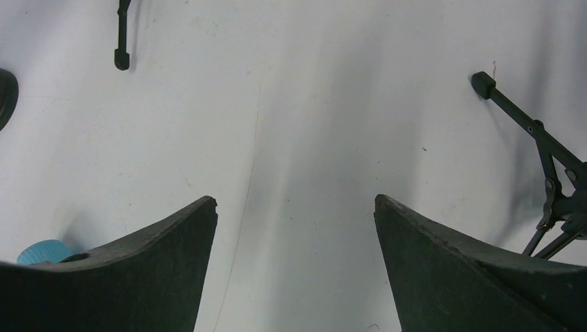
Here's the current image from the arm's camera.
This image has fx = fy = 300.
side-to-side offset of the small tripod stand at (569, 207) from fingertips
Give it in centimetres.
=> Right: 16.7 cm
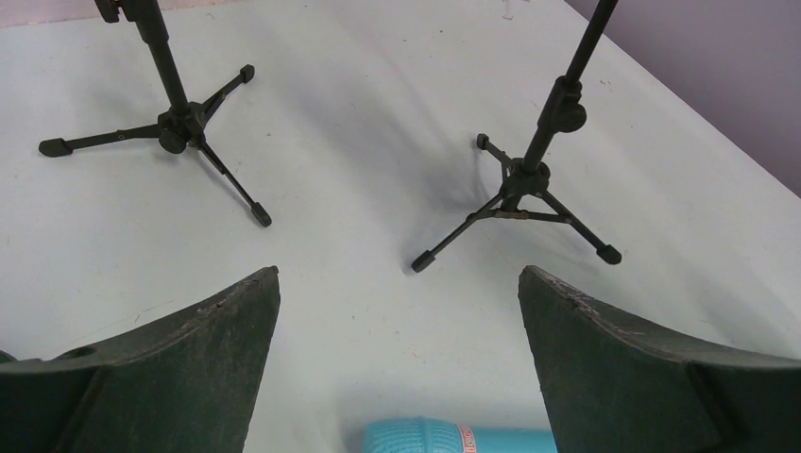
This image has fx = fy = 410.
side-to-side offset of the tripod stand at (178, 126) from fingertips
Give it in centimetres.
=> Left: 20.0 cm
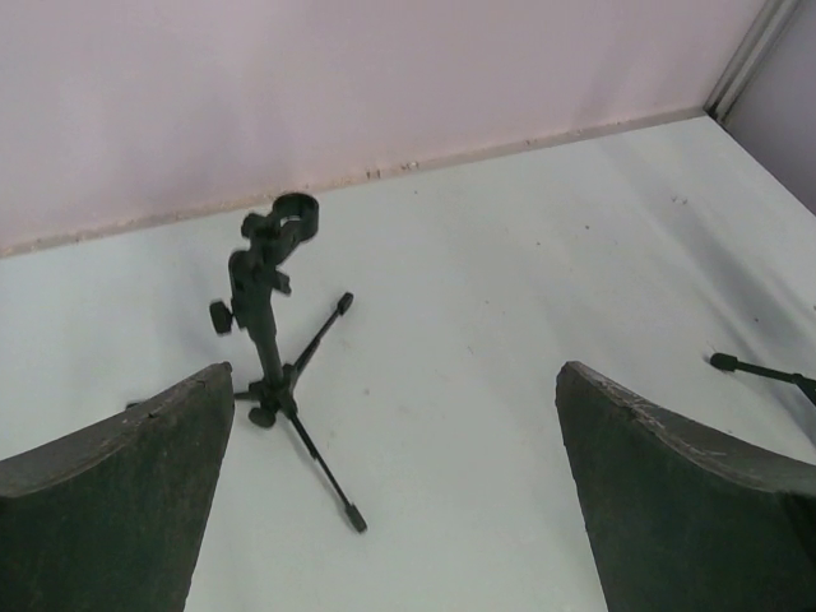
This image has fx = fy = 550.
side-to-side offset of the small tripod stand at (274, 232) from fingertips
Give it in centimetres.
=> Left: 7.3 cm
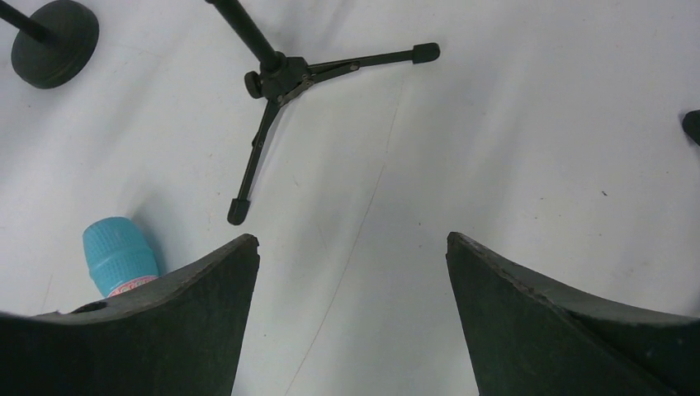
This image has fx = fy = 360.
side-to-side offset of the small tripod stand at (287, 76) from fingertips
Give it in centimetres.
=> Left: 5.0 cm
